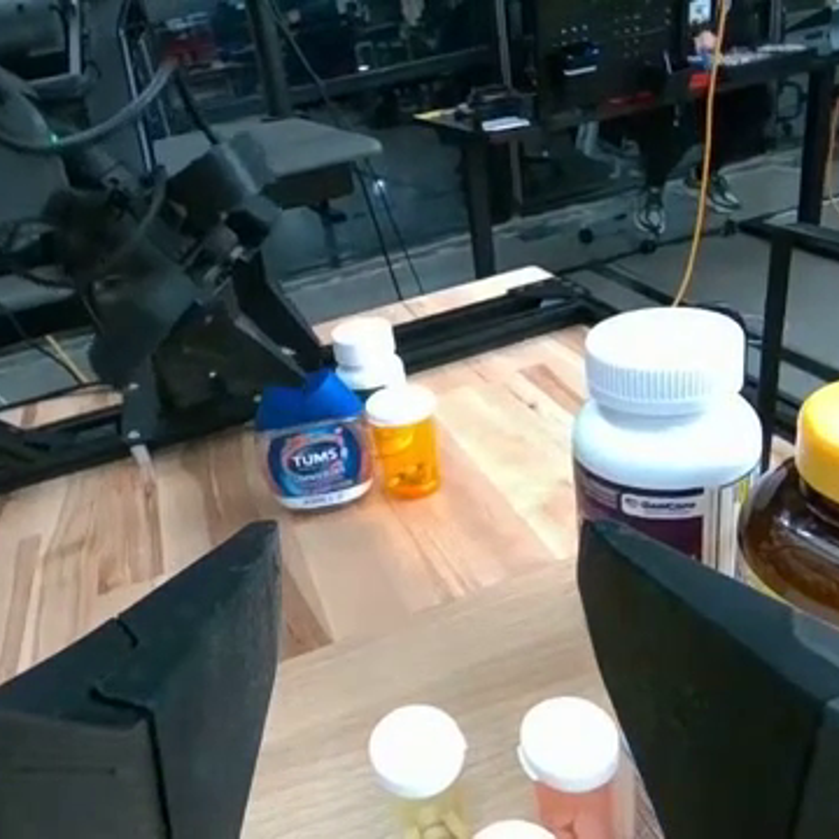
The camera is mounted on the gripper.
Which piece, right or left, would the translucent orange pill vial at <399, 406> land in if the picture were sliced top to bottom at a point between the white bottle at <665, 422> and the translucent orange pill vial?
Left
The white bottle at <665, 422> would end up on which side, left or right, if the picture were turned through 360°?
Right
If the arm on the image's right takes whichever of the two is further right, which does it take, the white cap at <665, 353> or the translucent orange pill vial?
The white cap
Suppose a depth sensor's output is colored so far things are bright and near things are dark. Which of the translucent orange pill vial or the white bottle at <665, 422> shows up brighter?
The translucent orange pill vial
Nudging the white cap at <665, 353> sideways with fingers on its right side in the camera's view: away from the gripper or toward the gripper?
Toward the gripper
